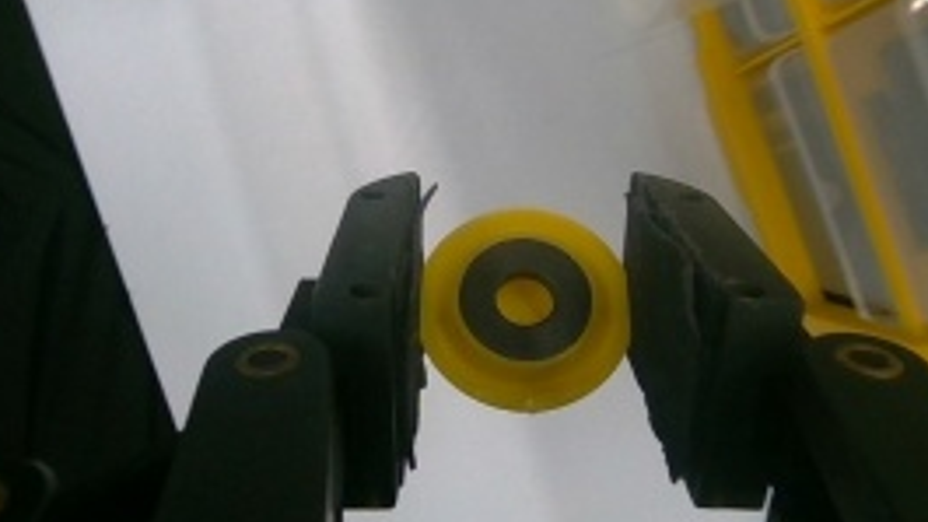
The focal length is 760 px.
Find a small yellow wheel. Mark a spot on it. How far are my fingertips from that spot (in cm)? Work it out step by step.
Where the fingertips would meet: pixel (524, 264), depth ≈ 11.2 cm
Small yellow wheel: pixel (527, 376), depth ≈ 8.8 cm
Ahead = object depth − fingertip depth = 8.8 − 11.2 = -2.4 cm
Right of the fingertips ≈ -0.2 cm
Down from the fingertips ≈ 1.2 cm
Straight-line distance = √(ahead² + right² + down²) = √((-2.4)² + (-0.2)² + 1.2²) = 2.7 cm
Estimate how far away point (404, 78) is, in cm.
40.4
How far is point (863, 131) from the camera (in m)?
0.276
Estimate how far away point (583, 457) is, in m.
0.408
